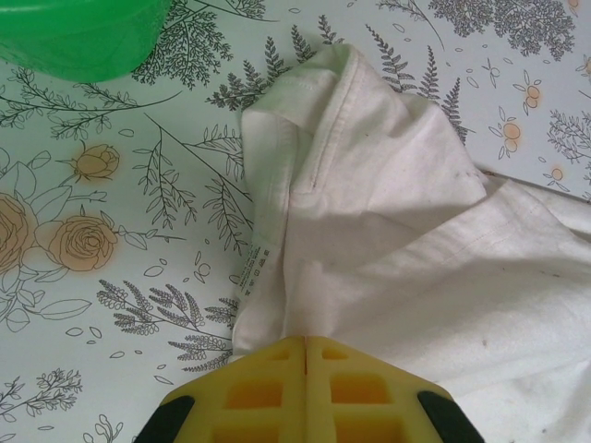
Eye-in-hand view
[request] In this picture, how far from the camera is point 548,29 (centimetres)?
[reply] Estimated at 25.7 cm.
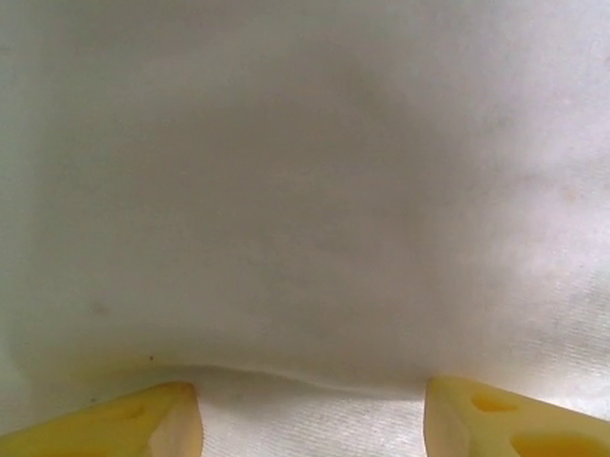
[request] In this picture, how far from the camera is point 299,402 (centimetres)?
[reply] Estimated at 9.9 cm.
